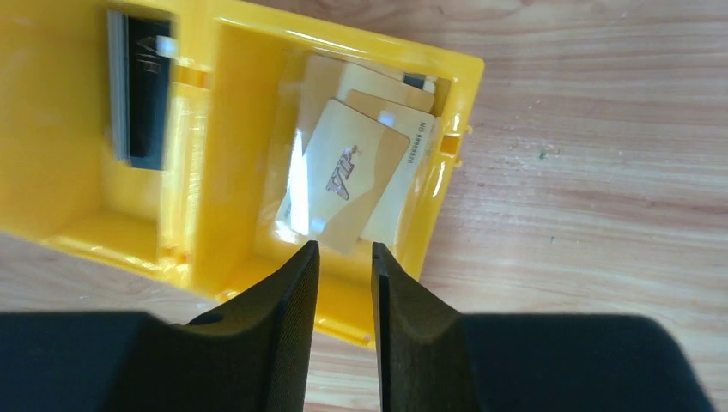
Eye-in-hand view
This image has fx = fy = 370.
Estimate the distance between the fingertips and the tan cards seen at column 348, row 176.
approximately 7.4 centimeters
